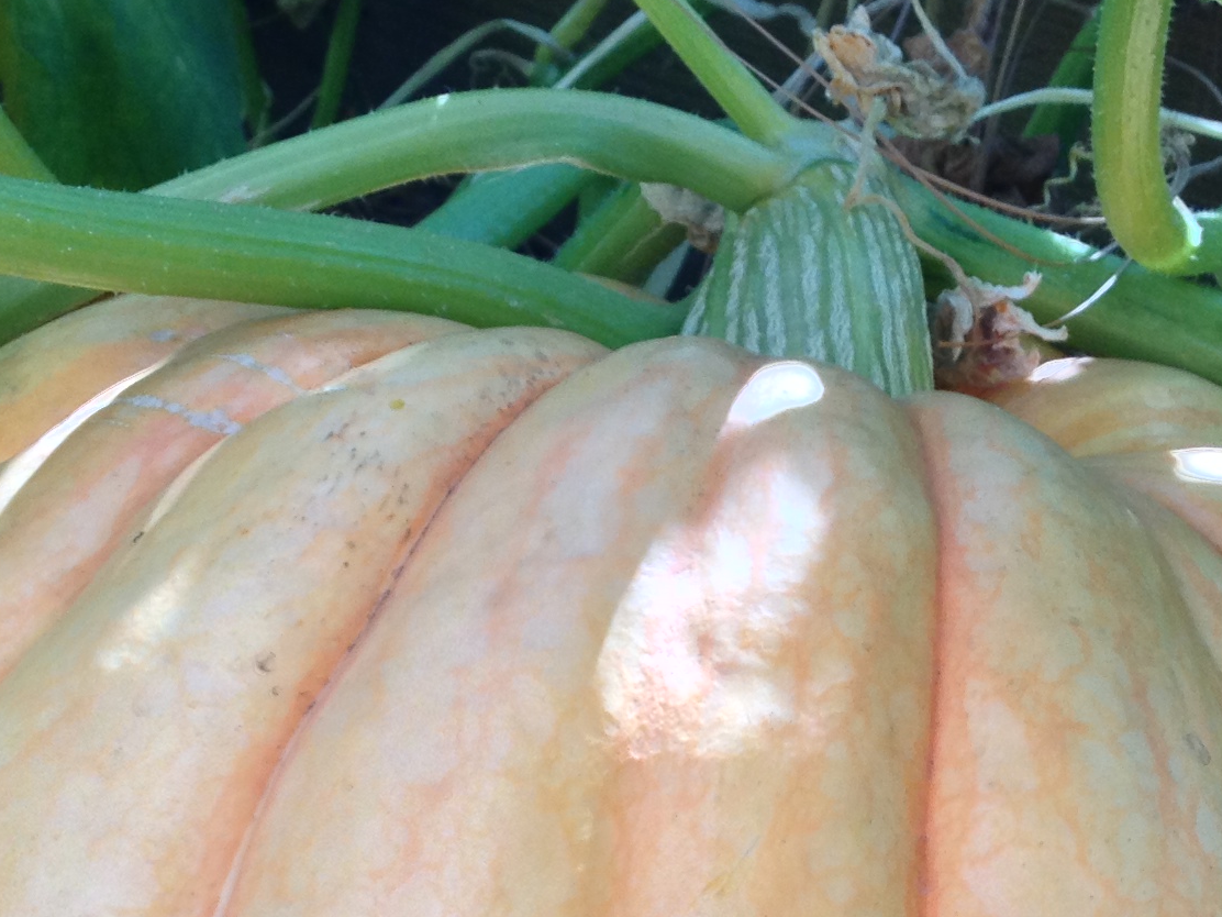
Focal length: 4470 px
Input: Not the length, the width: how wide is the pumpkin stem at <822, 284>?
Output: 40 millimetres
